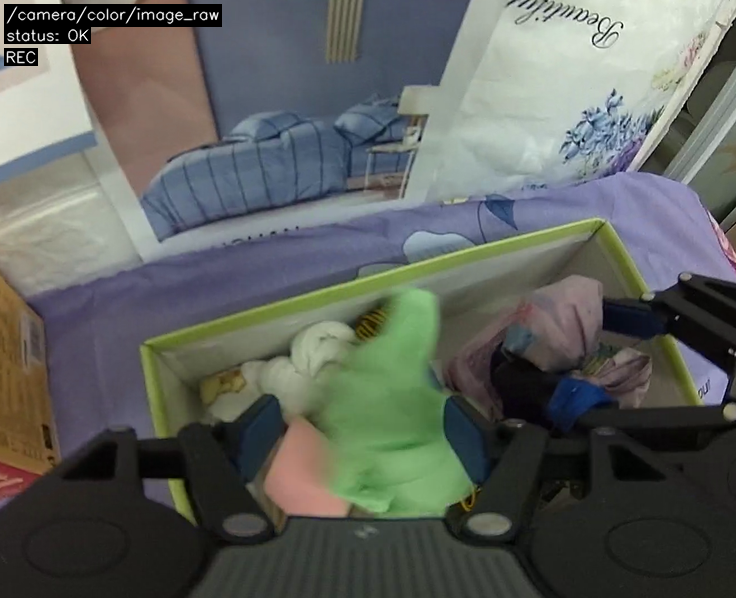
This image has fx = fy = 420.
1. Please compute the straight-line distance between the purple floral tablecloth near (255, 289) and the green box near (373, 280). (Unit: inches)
4 inches
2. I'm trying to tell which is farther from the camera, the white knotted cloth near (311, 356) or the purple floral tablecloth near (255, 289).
the purple floral tablecloth
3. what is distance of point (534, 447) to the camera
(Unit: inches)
3 inches
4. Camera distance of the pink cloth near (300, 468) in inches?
7 inches
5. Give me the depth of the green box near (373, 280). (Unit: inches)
8 inches
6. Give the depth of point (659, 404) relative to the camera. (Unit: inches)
8 inches
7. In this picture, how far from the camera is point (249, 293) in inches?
11 inches
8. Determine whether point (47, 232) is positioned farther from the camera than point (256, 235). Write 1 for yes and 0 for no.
0
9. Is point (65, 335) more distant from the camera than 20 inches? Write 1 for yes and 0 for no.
0
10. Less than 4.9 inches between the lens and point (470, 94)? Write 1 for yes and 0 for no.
0
